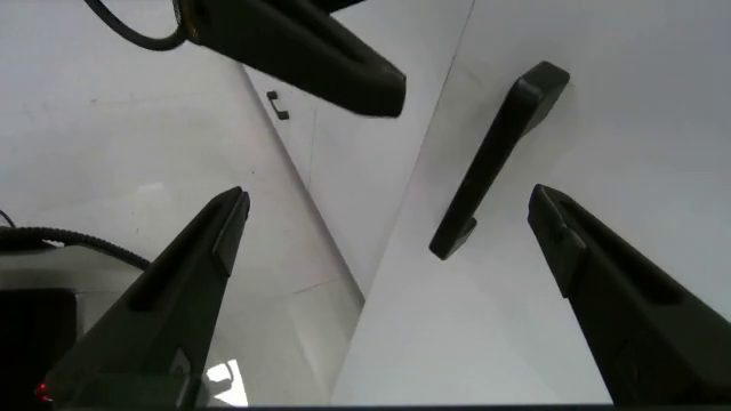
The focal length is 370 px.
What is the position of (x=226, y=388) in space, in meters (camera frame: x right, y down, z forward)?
(-0.242, 0.328, 0.664)

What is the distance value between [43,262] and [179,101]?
0.68 metres

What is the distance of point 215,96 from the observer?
1086 millimetres

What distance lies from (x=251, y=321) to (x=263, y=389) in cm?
13.2

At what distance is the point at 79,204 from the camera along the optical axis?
81.4 cm

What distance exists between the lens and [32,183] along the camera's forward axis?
32.37 inches

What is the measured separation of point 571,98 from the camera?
24.4 cm

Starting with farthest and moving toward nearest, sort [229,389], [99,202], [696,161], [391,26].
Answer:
[99,202]
[229,389]
[391,26]
[696,161]

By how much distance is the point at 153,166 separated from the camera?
0.90 m

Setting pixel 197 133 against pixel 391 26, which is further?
pixel 197 133

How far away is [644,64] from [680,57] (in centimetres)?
1.7

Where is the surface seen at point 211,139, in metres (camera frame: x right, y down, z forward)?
(-0.396, -0.177, 0.981)

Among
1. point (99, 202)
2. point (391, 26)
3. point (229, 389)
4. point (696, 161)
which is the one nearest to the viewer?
point (696, 161)

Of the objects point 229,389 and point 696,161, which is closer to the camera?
point 696,161

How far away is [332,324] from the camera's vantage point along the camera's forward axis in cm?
75.6

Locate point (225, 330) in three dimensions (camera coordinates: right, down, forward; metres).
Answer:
(-0.265, 0.243, 0.723)

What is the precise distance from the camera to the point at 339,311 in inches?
30.45

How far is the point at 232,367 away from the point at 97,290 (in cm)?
29.0

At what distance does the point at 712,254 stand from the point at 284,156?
92.0cm

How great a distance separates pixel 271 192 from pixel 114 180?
1.180 ft

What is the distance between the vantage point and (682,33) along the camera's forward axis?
190 mm

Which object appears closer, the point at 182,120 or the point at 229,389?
the point at 229,389

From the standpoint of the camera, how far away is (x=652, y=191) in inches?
8.69
